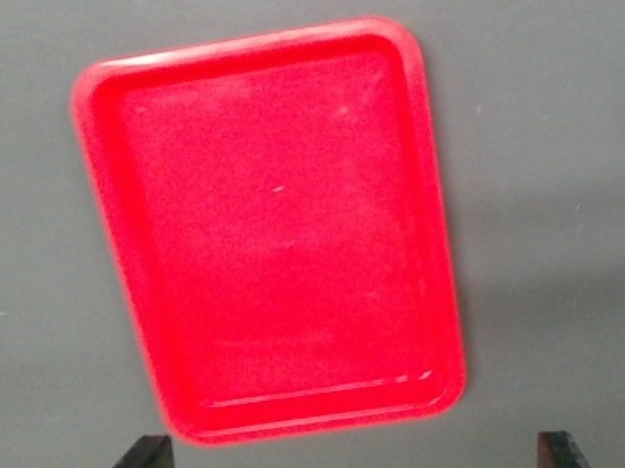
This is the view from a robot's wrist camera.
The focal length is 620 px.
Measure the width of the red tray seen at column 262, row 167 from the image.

Maybe 0.266 m.

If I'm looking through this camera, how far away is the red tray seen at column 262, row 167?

I'd estimate 0.507 m.

